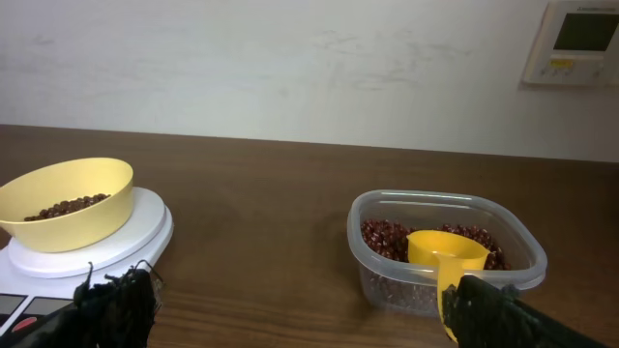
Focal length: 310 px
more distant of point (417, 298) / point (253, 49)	point (253, 49)
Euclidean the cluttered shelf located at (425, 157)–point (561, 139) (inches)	Cluttered shelf not found
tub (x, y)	(398, 288)
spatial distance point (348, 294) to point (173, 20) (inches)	20.7
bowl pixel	(67, 204)
